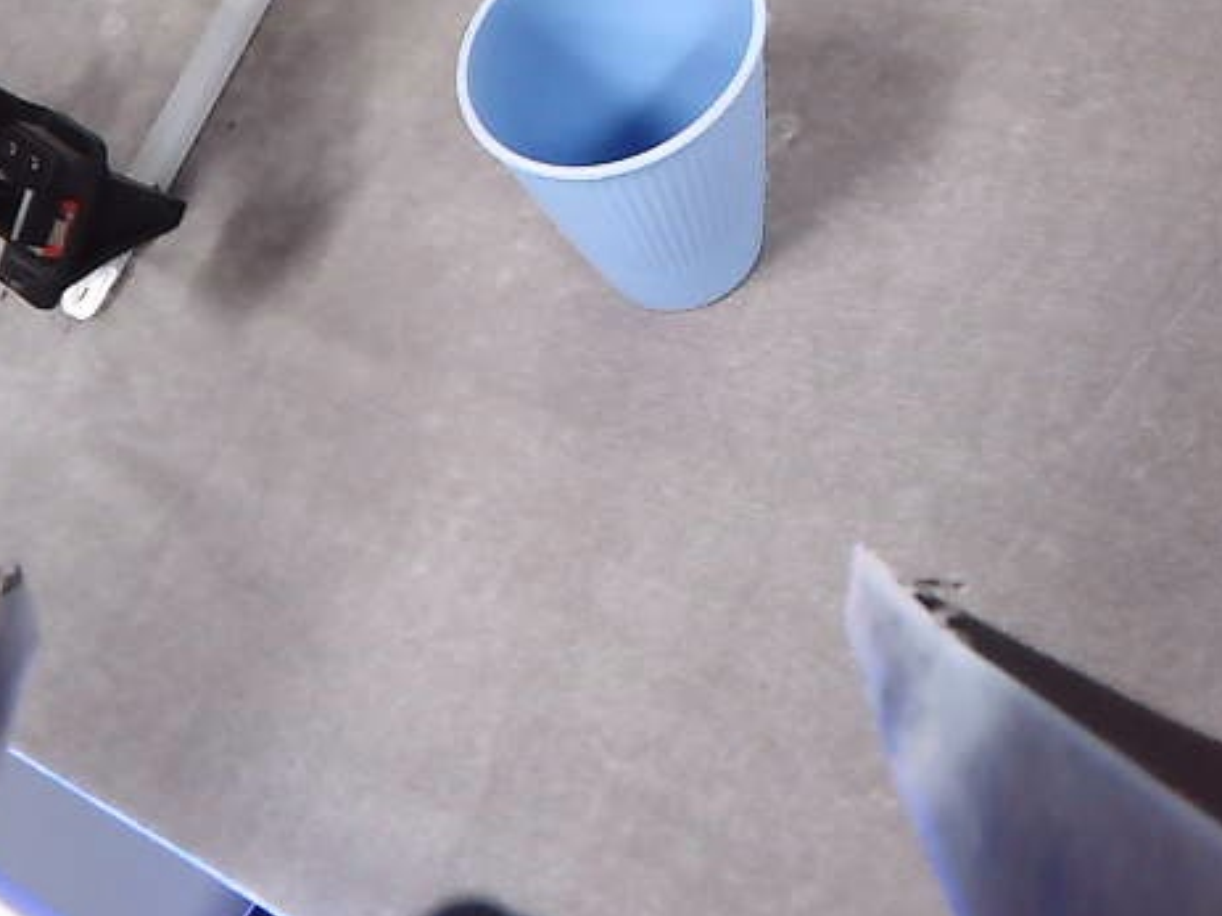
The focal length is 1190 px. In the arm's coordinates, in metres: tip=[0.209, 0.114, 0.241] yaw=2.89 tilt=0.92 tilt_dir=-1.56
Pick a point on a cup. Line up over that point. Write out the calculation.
Cup: at (611, 83)
Where the gripper would land: (713, 854)
Offset right in the picture ≈ -0.003 m
Offset up in the picture ≈ 0.219 m
Picture right, in the arm's axes = (cos(yaw), sin(yaw)) = (cos(2.89), sin(2.89)) = (-0.969, 0.249)
Picture up, in the arm's axes = (-sin(yaw), cos(yaw)) = (-0.249, -0.969)
Move = offset right * picture right + offset up * picture up = -0.003 * (-0.969, 0.249) + 0.219 * (-0.249, -0.969) = (-0.052, -0.213) m
New position = tip + move = (0.209, 0.114) + (-0.052, -0.213) = (0.157, -0.099) m
Distance to move = sqrt((-0.052)^2 + (-0.213)^2) = 0.219 m
Already lined up (within 0.02 m)? 0.219 >= 0.02, so no
